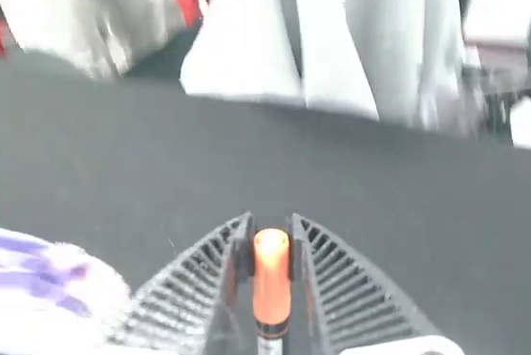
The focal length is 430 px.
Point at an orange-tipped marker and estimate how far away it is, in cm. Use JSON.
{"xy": [271, 241], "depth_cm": 12.5}
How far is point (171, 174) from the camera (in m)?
0.434
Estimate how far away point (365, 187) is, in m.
0.413
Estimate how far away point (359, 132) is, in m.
0.457
